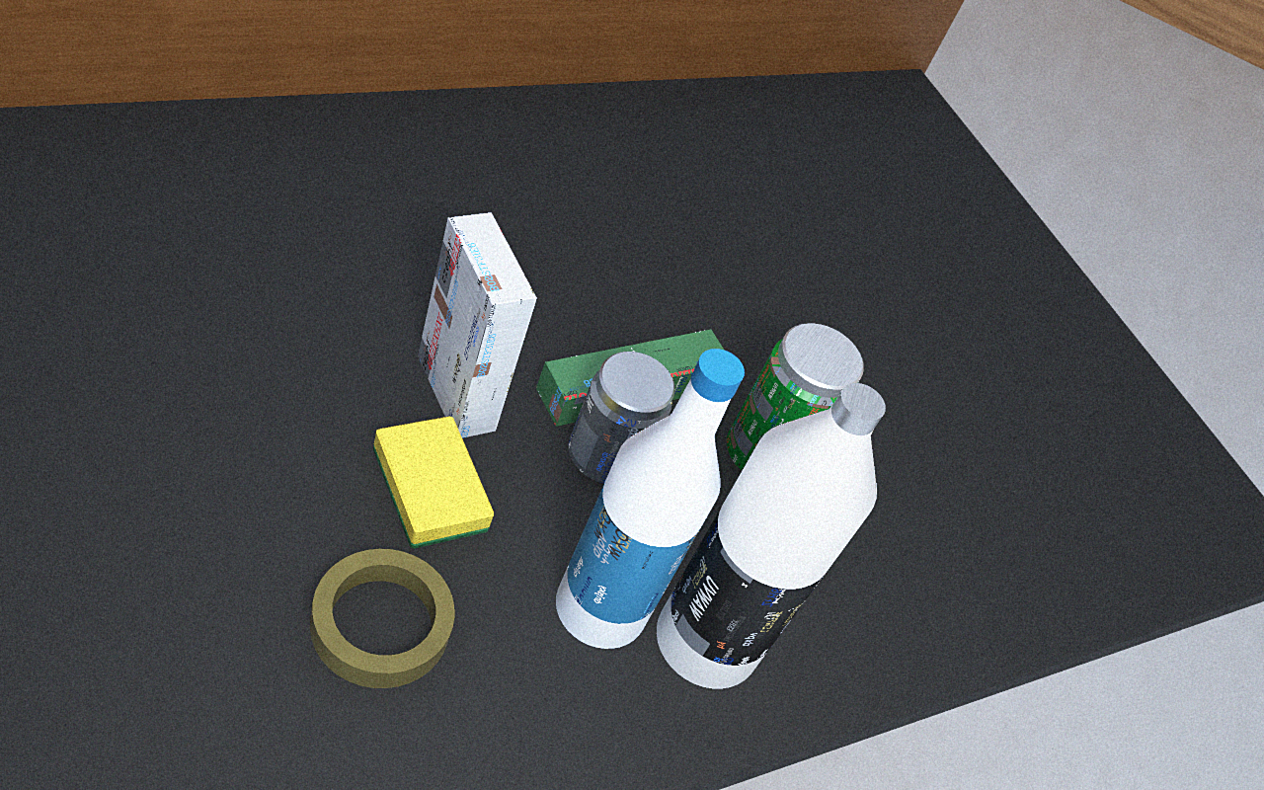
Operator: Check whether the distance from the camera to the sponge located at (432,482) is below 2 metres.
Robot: Yes
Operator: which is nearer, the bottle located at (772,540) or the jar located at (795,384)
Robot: bottle
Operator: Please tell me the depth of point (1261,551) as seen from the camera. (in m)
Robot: 1.252
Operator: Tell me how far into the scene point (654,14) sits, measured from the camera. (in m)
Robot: 1.402
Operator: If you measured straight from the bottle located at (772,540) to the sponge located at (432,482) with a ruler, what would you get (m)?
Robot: 0.306
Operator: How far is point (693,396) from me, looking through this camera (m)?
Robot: 0.789
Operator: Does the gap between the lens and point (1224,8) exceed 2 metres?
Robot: Yes
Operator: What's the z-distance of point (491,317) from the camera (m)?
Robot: 0.952
